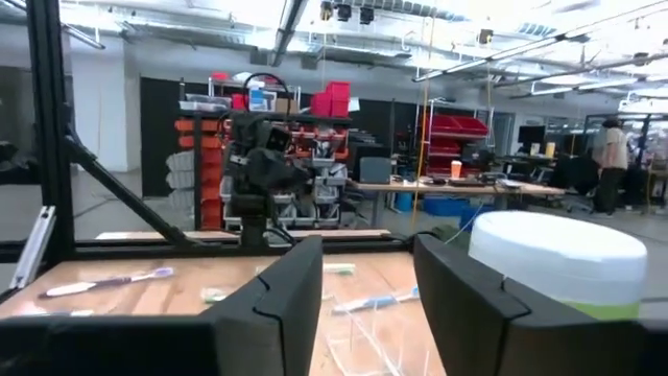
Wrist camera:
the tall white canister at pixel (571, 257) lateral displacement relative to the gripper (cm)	13.0 to the right
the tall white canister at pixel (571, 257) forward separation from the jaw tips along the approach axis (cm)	7.7
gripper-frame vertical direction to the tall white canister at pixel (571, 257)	down
